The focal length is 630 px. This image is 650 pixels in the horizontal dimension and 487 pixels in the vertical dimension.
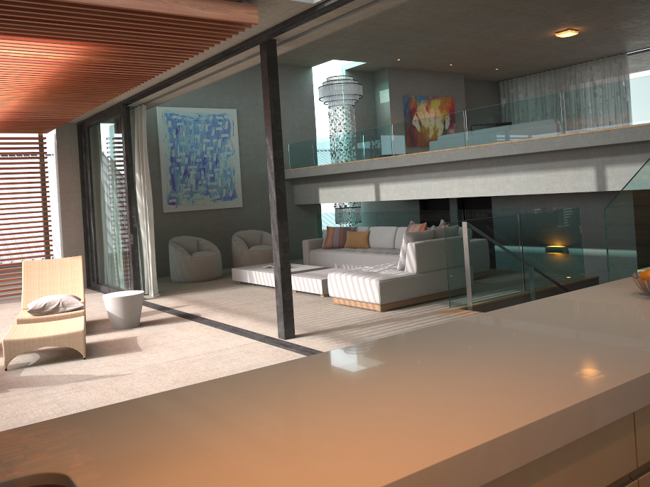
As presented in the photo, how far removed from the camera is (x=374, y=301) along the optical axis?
7.27m

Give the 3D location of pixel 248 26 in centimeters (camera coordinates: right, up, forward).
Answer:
(-61, 172, 486)

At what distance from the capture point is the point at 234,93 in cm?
1290

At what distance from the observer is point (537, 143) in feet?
27.4

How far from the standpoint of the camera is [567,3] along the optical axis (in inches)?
400

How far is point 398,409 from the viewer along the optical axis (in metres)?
1.45

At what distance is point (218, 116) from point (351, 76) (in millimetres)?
3244

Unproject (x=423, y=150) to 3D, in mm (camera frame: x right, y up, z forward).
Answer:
(1632, 1555, 10367)

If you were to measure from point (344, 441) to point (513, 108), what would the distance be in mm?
8321

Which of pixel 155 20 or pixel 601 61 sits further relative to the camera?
pixel 601 61

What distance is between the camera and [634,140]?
23.9ft

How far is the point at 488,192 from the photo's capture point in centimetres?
947

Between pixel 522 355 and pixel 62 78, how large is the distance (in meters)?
5.95

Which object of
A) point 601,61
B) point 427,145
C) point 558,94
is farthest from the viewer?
point 601,61

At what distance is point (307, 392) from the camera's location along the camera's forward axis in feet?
5.28

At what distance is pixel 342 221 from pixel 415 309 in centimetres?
616

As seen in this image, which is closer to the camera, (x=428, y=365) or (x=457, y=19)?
(x=428, y=365)

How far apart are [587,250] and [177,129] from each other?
25.4ft

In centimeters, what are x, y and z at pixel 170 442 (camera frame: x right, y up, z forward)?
(-32, -41, 134)

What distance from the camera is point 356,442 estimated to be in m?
1.28

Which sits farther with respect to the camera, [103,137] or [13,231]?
[13,231]

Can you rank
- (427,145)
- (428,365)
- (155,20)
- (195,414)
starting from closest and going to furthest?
(195,414), (428,365), (155,20), (427,145)

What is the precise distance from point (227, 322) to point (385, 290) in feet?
6.02
